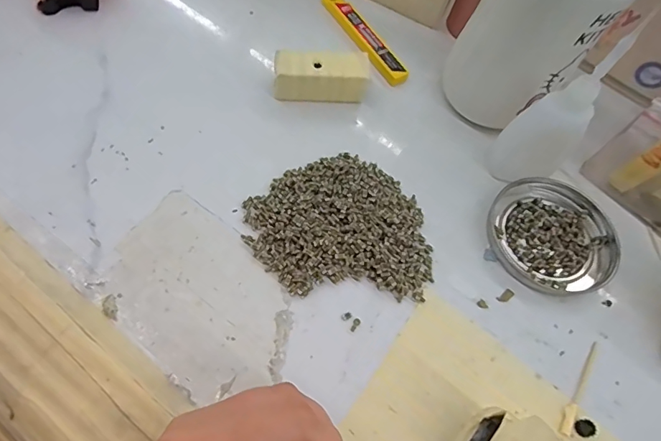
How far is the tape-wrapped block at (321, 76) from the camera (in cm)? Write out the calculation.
Opposite edges: (274, 74), (369, 77)
Actual span ≈ 6.8 cm
Apparent span = √((369 − 274)² + (77 − 74)²) = 95 px
Focal length ≈ 460 px
Depth = focal length × actual span / apparent span = 460 × 6.8 / 95 = 32.9 cm
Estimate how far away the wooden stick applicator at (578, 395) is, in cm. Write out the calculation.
Opposite edges: (595, 341), (565, 436)
Actual span ≈ 5.5 cm
Apparent span = √((595 − 565)² + (436 − 341)²) = 100 px
Depth = focal length × actual span / apparent span = 460 × 5.5 / 100 = 25.3 cm
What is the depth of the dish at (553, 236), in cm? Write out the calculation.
Opposite edges: (488, 239), (619, 239)
Actual span ≈ 8.4 cm
Apparent span = 619 − 488 = 131 px
Depth = focal length × actual span / apparent span = 460 × 8.4 / 131 = 29.5 cm
